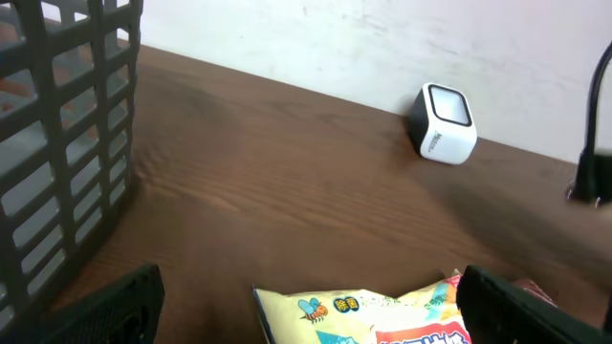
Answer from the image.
Query: The basket near x=54, y=86, left of the hand or right of it?
Result: left
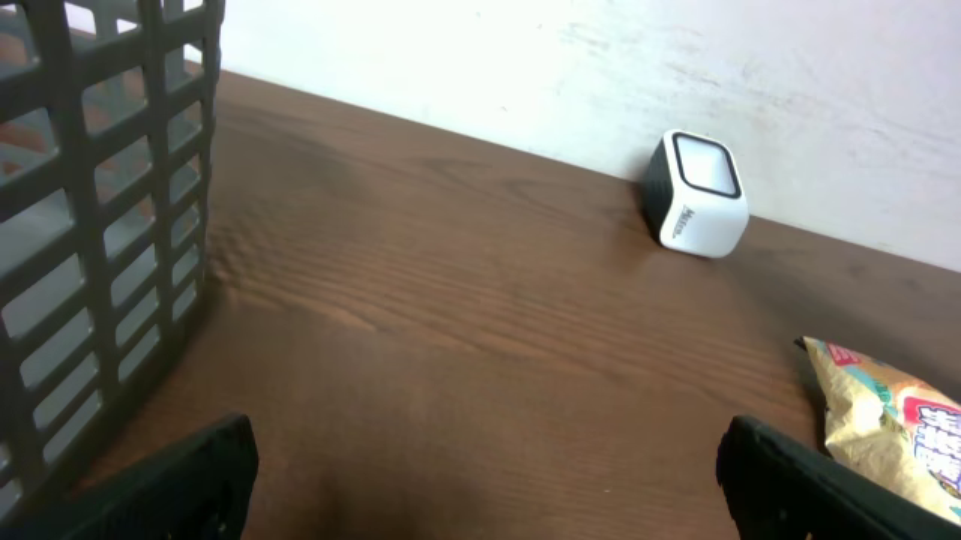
Query: The basket near x=108, y=60, left of the hand or right of it?
Result: left
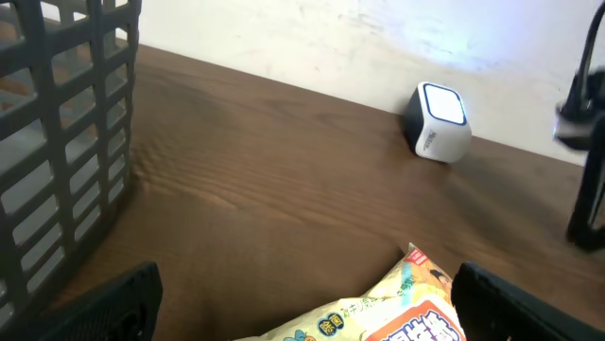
Query: The basket near x=68, y=38, left of the hand or right of it?
Result: left
